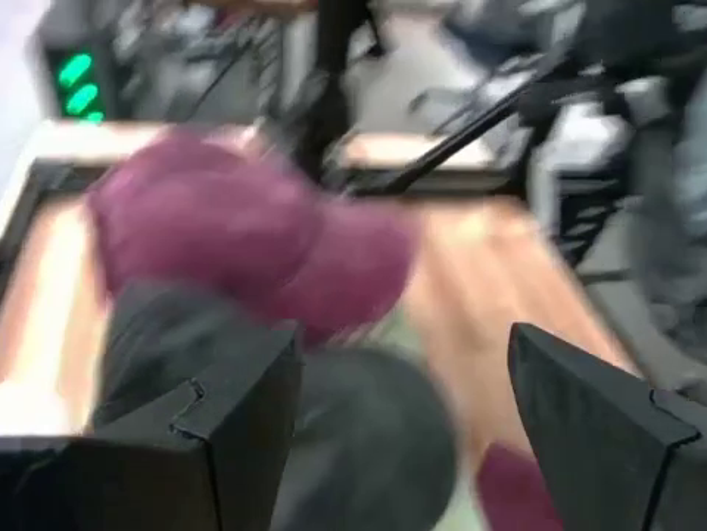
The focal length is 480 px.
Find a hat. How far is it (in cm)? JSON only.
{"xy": [212, 219], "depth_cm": 29.4}
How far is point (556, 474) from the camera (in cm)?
8.6
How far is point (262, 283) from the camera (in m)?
0.310
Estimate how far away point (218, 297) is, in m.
0.270
